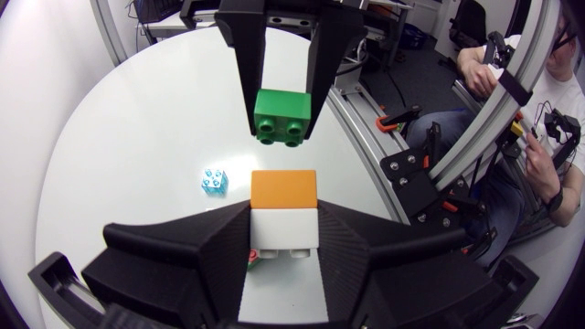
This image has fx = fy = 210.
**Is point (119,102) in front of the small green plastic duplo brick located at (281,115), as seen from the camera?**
no

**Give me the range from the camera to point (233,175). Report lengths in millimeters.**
About 329 mm from the camera.

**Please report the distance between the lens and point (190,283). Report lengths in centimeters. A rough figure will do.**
Estimated at 3 cm.

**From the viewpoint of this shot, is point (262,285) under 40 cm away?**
yes

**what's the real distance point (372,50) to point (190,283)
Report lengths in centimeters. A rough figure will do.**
That's roughly 190 cm.

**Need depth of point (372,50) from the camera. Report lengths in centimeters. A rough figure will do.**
Point (372,50) sits about 153 cm away.

